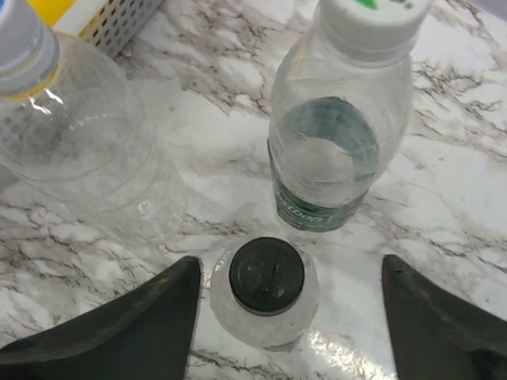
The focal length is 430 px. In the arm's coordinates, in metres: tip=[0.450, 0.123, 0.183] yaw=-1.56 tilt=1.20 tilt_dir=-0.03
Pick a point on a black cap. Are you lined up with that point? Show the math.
Black cap: pixel (267, 267)
Spot straight below the gripper: (286, 276)
Error right in the image ~ -0.008 m
Error up in the image ~ 0.003 m
Image right, in the arm's axes = (cos(yaw), sin(yaw)) = (cos(-1.56), sin(-1.56)) = (0.011, -1.000)
Image up, in the arm's axes = (-sin(yaw), cos(yaw)) = (1.000, 0.011)
Move = error right * image right + error up * image up = -0.008 * (0.011, -1.000) + 0.003 * (1.000, 0.011) = (0.003, 0.008) m
Goal = tip + move = (0.450, 0.123) + (0.003, 0.008) = (0.453, 0.131) m
Length of the move = sqrt(0.003**2 + 0.008**2) = 0.009 m
Lined up (within 0.02 m)? 0.009 < 0.02, so yes
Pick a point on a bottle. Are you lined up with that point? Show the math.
Bottle: pixel (341, 96)
Spot straight below the gripper: (286, 276)
Error right in the image ~ 0.018 m
Error up in the image ~ 0.060 m
Image right, in the arm's axes = (cos(yaw), sin(yaw)) = (cos(-1.56), sin(-1.56)) = (0.011, -1.000)
Image up, in the arm's axes = (-sin(yaw), cos(yaw)) = (1.000, 0.011)
Move = error right * image right + error up * image up = 0.018 * (0.011, -1.000) + 0.060 * (1.000, 0.011) = (0.060, -0.017) m
Goal = tip + move = (0.450, 0.123) + (0.060, -0.017) = (0.510, 0.106) m
Length of the move = sqrt(0.060**2 + (-0.017)**2) = 0.062 m
Lined up (within 0.02 m)? 0.062 >= 0.02, so no
